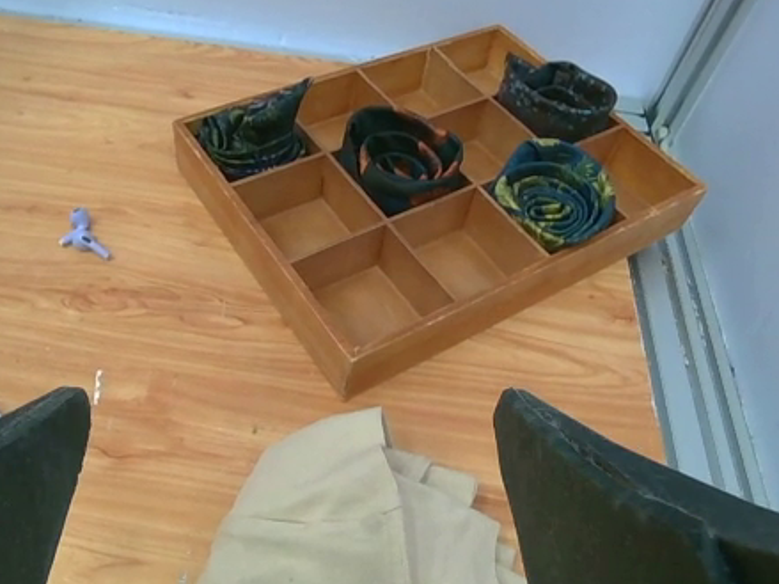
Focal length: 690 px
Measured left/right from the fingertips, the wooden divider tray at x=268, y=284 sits 3.0 centimeters left.
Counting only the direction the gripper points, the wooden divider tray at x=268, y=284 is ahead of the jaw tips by 25.8 centimeters.
